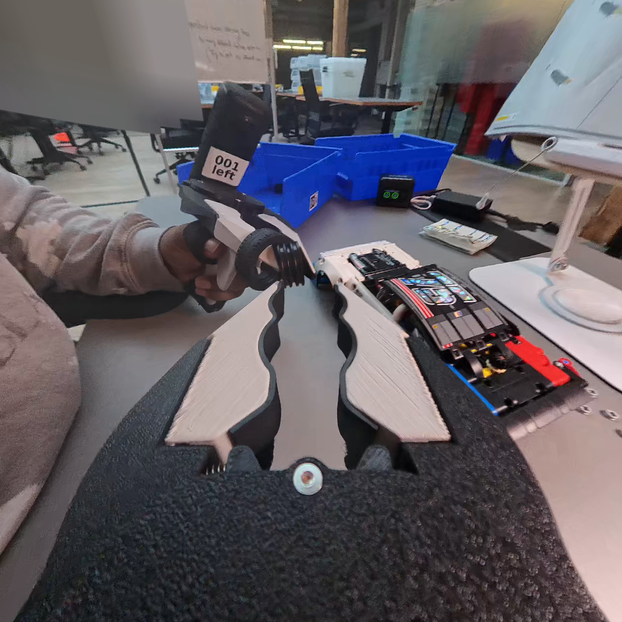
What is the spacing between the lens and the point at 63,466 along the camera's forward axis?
0.622 feet

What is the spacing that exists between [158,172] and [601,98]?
3.889 metres

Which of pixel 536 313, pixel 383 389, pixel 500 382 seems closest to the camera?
pixel 383 389

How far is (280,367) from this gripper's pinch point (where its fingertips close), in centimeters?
12.8

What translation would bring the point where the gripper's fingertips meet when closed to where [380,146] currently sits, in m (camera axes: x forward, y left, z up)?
(0.609, -0.202, 0.466)

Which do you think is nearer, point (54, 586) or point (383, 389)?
point (54, 586)

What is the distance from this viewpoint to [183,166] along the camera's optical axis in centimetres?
46.9

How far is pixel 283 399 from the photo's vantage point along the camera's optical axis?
9.05 inches

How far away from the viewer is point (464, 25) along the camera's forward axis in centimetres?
373.9

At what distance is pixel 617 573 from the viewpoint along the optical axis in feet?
0.481

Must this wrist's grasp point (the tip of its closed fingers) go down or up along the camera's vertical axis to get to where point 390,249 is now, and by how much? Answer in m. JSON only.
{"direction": "up", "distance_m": 0.066}

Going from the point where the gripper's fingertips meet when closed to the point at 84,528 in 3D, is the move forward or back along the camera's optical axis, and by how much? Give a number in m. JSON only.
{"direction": "back", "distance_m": 0.105}

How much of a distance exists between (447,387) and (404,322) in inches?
6.21

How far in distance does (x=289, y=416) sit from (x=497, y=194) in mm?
3592

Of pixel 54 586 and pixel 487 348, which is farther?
pixel 487 348

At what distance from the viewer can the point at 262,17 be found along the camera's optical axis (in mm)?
1795

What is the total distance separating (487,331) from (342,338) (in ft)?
0.543

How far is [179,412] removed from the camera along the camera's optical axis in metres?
0.068

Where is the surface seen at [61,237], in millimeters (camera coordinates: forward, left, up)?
(291, 279, 82)

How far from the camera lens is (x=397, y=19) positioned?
4.546 metres

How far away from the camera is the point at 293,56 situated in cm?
483.9

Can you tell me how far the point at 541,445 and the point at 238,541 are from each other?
0.829ft

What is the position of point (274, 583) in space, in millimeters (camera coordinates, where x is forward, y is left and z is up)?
(40, 6, -41)

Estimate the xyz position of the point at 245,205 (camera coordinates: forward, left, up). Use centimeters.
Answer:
(24.0, 6.0, 9.7)

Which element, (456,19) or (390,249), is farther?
(456,19)

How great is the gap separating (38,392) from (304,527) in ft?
0.841

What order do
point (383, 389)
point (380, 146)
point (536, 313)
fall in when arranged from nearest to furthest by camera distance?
1. point (383, 389)
2. point (536, 313)
3. point (380, 146)
